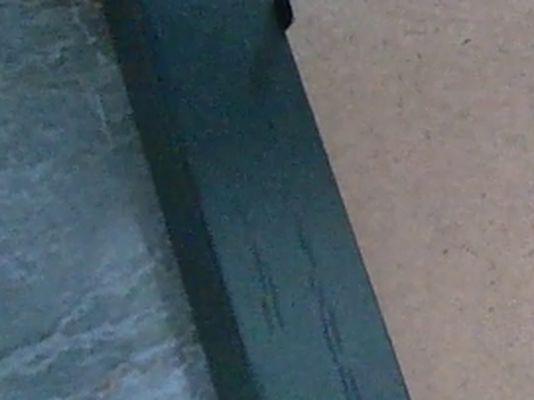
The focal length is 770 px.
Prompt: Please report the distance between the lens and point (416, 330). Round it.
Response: 9 cm

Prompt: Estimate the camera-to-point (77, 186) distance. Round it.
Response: 9 cm

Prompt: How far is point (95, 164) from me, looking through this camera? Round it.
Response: 9 cm

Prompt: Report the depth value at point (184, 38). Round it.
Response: 9 cm

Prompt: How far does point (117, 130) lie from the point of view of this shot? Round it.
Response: 9 cm

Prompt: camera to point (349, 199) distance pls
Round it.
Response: 10 cm

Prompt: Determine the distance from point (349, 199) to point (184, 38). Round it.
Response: 3 cm

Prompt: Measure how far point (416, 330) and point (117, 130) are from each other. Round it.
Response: 4 cm

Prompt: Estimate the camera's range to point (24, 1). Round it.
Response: 9 cm

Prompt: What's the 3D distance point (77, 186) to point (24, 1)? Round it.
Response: 2 cm

